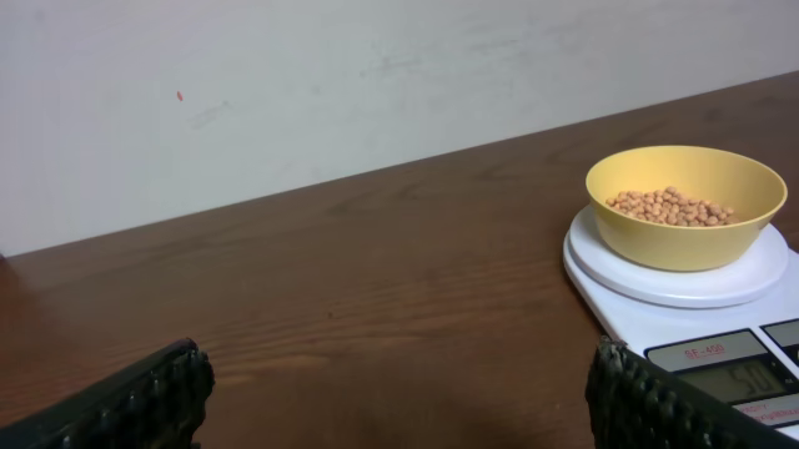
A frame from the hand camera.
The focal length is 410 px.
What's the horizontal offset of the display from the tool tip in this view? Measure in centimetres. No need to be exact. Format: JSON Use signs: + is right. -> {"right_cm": 19}
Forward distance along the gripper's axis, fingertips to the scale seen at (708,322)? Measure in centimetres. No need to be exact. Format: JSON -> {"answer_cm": 13}
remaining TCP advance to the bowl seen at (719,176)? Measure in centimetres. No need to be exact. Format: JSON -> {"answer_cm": 22}
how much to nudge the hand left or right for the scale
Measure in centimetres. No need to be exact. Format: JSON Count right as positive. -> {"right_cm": 20}
